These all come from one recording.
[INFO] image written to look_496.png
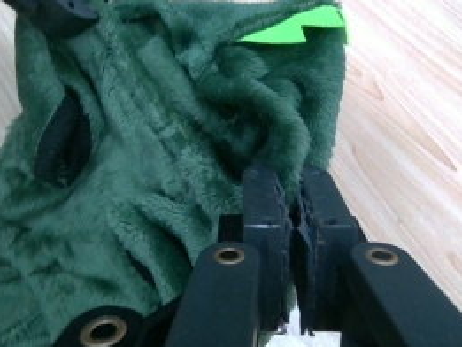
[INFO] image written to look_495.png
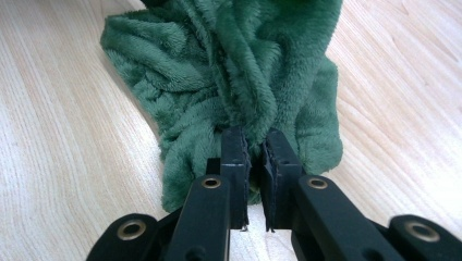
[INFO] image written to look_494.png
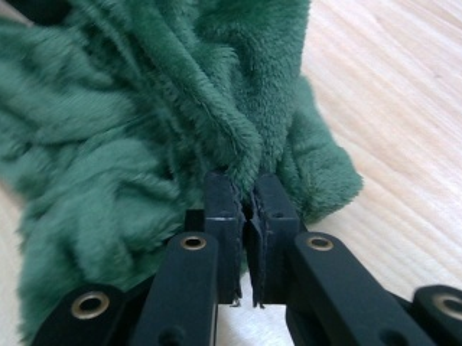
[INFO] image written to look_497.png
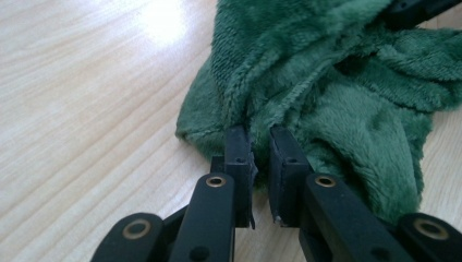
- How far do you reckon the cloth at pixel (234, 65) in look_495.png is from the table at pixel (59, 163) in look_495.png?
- A string stretched from the cloth at pixel (234, 65) in look_495.png to the table at pixel (59, 163) in look_495.png would measure 4.5 inches.
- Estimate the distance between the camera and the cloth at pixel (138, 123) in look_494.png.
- The image puts the cloth at pixel (138, 123) in look_494.png at a depth of 4.7 inches.
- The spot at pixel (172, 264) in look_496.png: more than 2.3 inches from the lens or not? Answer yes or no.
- yes
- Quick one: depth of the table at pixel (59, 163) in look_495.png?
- Along the camera's viewing axis, the table at pixel (59, 163) in look_495.png is 5.4 inches out.
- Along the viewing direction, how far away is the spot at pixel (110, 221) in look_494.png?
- The scene depth at the spot at pixel (110, 221) in look_494.png is 3.5 inches.
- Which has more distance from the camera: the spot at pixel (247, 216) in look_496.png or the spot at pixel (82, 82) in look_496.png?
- Of the spot at pixel (82, 82) in look_496.png and the spot at pixel (247, 216) in look_496.png, the more distant from the viewpoint is the spot at pixel (82, 82) in look_496.png.
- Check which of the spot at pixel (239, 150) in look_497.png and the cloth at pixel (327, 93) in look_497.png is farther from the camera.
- Measured from the camera, the farther of the spot at pixel (239, 150) in look_497.png and the cloth at pixel (327, 93) in look_497.png is the cloth at pixel (327, 93) in look_497.png.
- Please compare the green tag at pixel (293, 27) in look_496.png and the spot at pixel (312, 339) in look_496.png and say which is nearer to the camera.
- For the green tag at pixel (293, 27) in look_496.png versus the spot at pixel (312, 339) in look_496.png, closer to the camera is the green tag at pixel (293, 27) in look_496.png.
